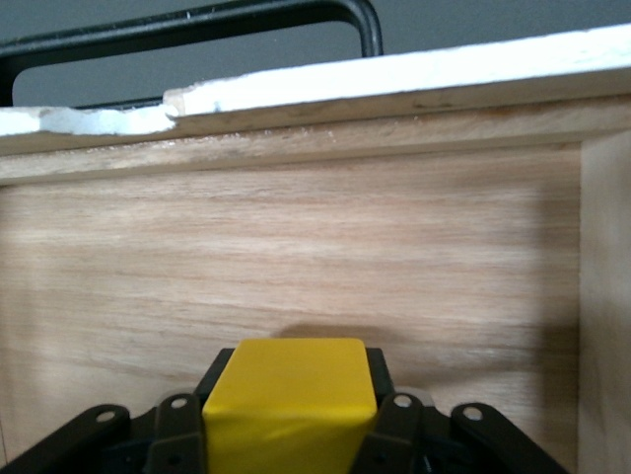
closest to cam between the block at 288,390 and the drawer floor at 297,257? the block
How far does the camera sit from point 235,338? 18 cm
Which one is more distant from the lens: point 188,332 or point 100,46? point 188,332
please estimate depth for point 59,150 14 cm
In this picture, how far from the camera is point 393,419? 11 cm
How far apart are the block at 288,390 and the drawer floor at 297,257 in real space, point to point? 7 cm
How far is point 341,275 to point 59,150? 12 cm
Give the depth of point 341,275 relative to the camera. 17 cm
